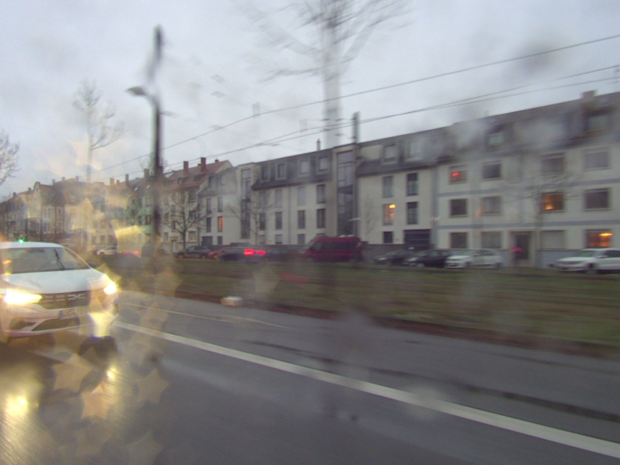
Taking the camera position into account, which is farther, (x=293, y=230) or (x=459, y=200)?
(x=293, y=230)

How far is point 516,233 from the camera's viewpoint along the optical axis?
37277 mm

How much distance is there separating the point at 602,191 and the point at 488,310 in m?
32.2

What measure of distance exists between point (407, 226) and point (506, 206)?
9139mm

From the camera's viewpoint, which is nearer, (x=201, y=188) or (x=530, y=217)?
(x=530, y=217)

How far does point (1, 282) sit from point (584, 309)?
10.0 m

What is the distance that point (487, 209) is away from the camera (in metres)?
38.8

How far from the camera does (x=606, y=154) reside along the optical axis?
3393cm

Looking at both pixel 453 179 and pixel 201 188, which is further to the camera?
pixel 201 188

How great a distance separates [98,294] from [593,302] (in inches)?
406

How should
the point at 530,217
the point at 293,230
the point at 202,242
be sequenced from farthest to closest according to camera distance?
the point at 202,242, the point at 293,230, the point at 530,217

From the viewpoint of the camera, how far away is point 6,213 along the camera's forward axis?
58.0m

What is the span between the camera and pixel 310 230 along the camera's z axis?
166ft

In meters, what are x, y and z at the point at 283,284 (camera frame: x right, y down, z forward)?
(-0.90, 1.70, 14.14)

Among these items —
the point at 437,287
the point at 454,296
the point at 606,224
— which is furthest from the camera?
the point at 606,224

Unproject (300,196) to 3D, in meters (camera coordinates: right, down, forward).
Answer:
(-1.18, -4.32, 51.93)

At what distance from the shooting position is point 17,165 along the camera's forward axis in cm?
2651

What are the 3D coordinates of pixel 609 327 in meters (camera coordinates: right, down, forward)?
(4.52, 1.40, 6.75)

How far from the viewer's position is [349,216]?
47.6 m

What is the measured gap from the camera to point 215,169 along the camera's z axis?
224 feet

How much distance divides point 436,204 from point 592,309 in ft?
111

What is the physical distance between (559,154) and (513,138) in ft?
14.4

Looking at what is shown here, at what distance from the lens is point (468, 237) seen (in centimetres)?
4457
